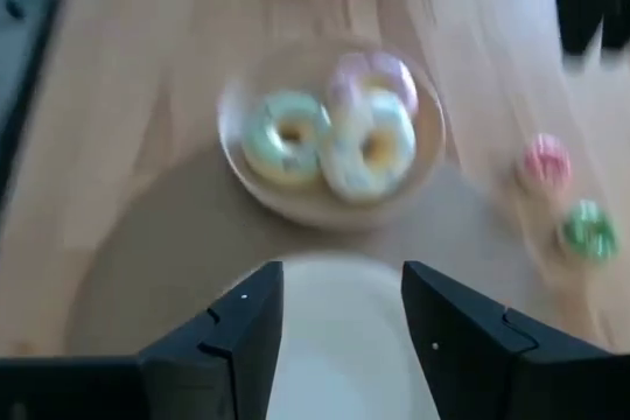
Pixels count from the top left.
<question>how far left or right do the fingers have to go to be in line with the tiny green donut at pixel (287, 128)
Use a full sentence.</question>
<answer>The left/right displacement of the tiny green donut at pixel (287, 128) relative to the tool tip is 33mm left.</answer>
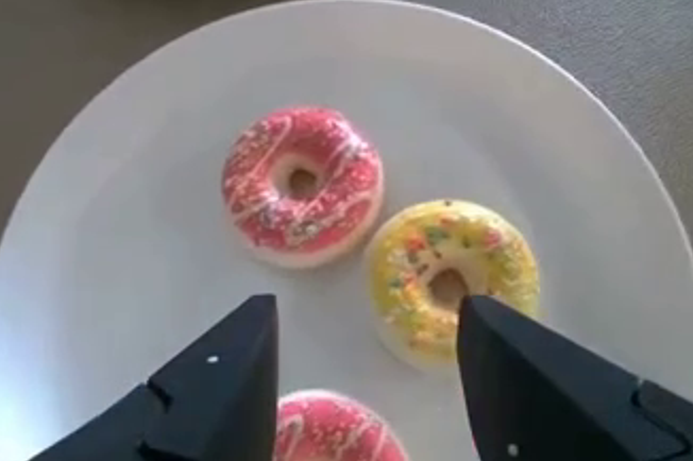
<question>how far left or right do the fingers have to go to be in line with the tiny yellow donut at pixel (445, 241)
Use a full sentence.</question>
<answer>The left/right displacement of the tiny yellow donut at pixel (445, 241) relative to the tool tip is 25mm right.</answer>
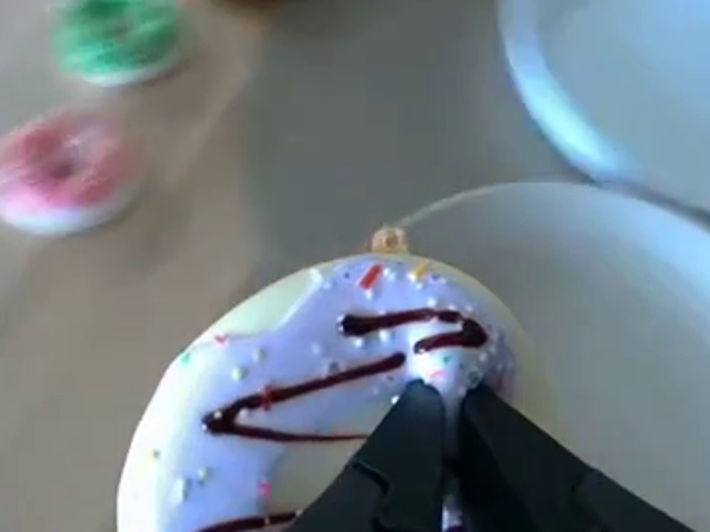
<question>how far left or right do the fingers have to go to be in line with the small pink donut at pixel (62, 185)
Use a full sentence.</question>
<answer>The left/right displacement of the small pink donut at pixel (62, 185) relative to the tool tip is 133mm left.</answer>
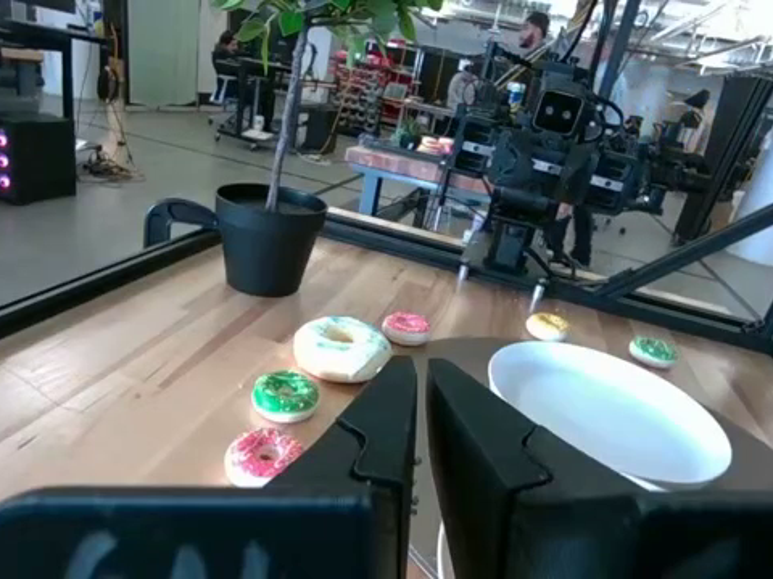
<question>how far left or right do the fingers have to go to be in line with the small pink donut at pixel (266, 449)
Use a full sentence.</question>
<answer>The left/right displacement of the small pink donut at pixel (266, 449) relative to the tool tip is 83mm left.</answer>
